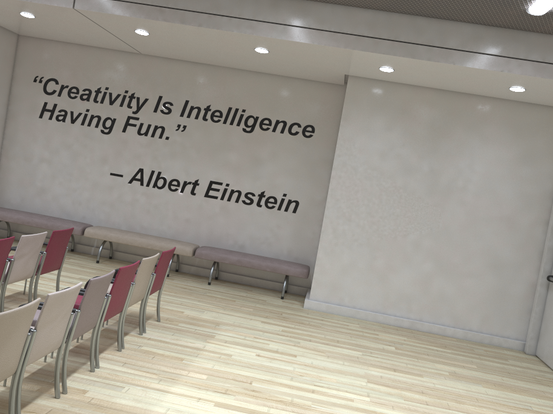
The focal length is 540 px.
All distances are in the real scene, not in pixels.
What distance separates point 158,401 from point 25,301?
2747mm

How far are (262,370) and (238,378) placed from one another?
1.18 feet

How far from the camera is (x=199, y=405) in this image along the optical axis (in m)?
4.26

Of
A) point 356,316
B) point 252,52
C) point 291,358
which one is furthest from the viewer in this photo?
point 356,316

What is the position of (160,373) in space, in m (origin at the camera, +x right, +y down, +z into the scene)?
(-1.02, 1.46, 4.75)

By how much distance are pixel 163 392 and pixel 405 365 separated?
2962mm

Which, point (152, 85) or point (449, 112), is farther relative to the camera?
point (152, 85)

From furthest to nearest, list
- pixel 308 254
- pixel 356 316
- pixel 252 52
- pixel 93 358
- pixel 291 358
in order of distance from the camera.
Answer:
pixel 308 254, pixel 356 316, pixel 252 52, pixel 291 358, pixel 93 358

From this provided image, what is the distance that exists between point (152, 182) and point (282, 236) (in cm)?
239

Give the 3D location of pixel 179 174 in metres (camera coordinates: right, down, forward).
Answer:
(-1.64, -0.55, 9.06)

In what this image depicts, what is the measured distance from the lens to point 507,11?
5.58 m

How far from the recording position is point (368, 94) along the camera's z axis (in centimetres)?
781

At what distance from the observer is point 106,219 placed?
924 centimetres

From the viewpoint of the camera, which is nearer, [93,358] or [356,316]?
[93,358]

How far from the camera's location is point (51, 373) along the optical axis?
4.39 m

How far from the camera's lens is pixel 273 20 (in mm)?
6400

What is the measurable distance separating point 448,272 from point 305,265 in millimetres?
2187

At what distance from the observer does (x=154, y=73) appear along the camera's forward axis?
9.04 metres

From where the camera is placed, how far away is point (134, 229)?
30.2 feet

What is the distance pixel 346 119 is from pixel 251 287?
313cm

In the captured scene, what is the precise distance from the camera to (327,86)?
8717mm

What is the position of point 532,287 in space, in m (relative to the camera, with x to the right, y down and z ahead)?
(3.67, 1.16, 7.65)

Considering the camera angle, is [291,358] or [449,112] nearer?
[291,358]
